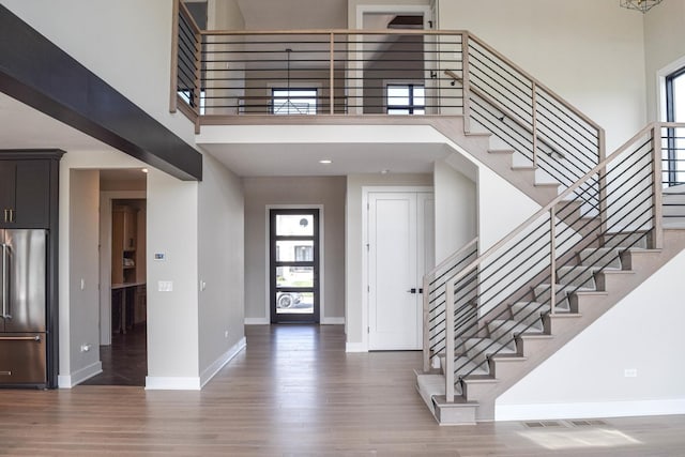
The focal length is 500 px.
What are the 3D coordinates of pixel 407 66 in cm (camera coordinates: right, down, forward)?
(125, -312, 961)

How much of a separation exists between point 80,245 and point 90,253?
0.25 m

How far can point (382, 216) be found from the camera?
7402mm

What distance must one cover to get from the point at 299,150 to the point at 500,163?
226 centimetres

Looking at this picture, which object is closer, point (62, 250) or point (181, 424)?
point (181, 424)

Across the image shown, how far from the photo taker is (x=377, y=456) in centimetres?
357

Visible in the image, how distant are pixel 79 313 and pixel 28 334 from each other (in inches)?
21.5

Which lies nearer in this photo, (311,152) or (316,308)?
(311,152)

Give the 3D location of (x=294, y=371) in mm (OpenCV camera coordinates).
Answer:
(-584, 1758, 6105)

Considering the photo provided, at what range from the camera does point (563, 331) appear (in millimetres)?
4258

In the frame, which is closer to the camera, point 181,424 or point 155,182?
point 181,424

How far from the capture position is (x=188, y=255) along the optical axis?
536 cm

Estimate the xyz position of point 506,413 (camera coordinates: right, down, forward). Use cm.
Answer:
(140, 158, 425)

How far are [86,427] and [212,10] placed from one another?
17.0 ft

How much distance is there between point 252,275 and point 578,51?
6895 mm

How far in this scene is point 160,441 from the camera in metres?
3.88

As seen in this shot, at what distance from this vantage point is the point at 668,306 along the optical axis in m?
4.34

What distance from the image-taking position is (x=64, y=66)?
2.67 meters

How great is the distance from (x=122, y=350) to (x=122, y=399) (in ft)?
8.42

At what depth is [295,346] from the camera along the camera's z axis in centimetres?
778

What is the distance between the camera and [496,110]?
646 cm

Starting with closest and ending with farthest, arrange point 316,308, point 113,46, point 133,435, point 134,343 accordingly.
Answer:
1. point 113,46
2. point 133,435
3. point 134,343
4. point 316,308

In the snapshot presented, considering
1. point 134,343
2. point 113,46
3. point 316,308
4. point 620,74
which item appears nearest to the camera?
point 113,46
